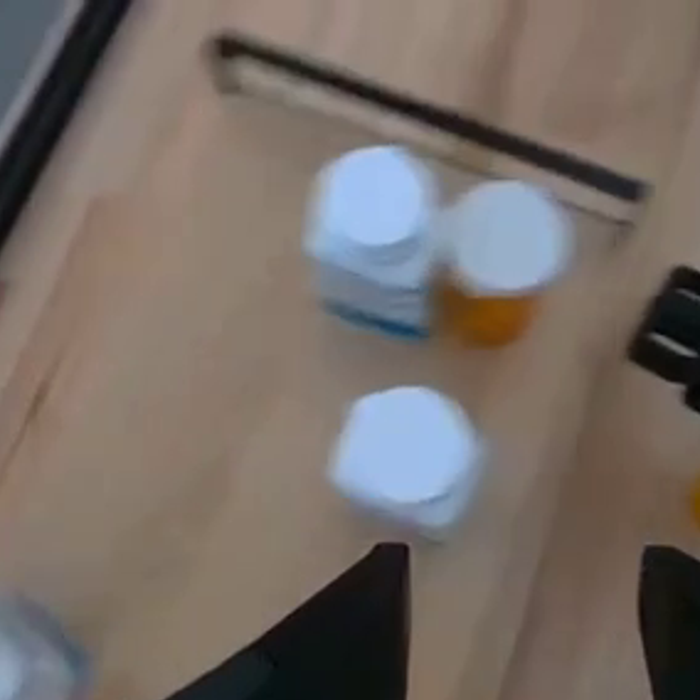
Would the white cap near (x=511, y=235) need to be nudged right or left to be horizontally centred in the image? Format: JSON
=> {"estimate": "left"}
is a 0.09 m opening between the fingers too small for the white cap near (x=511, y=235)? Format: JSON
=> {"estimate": false}
